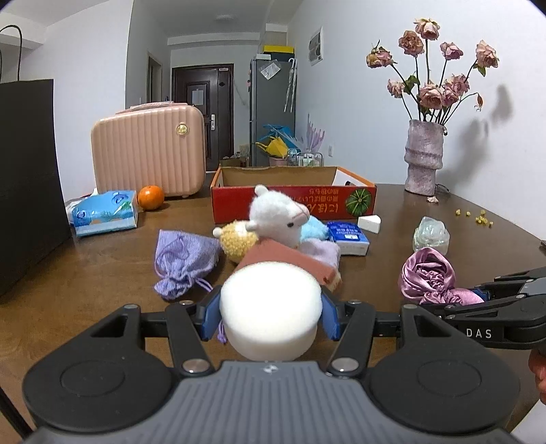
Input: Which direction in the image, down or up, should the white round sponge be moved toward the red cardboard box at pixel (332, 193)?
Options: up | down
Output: up
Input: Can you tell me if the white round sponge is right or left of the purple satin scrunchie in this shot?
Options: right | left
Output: left
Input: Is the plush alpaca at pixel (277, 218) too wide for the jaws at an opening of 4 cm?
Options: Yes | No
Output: Yes
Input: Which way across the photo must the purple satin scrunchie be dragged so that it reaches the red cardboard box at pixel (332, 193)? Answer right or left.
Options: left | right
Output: left
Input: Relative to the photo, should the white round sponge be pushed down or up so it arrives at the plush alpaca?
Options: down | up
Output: up
